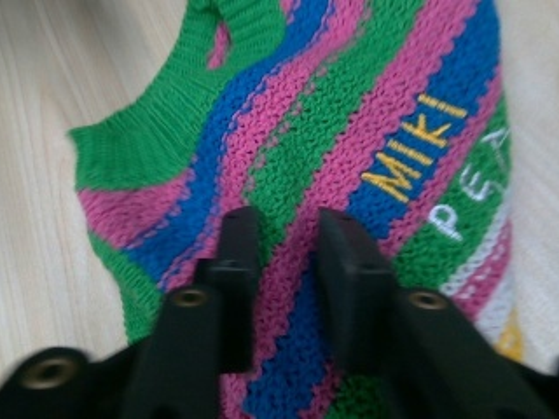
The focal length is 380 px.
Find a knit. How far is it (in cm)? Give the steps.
Pixel: (346, 119)
Edges: (87, 219), (507, 197)
Apparent size = √((507 − 87)² + (219 − 197)²) = 421 px
True size ≈ 11.0 cm
Distance from the camera = focal length × true size ÷ apparent size = 380 × 11.0 ÷ 421 = 9.9 cm
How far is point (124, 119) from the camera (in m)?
0.141
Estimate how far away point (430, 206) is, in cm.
8.4
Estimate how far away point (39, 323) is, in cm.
14.8
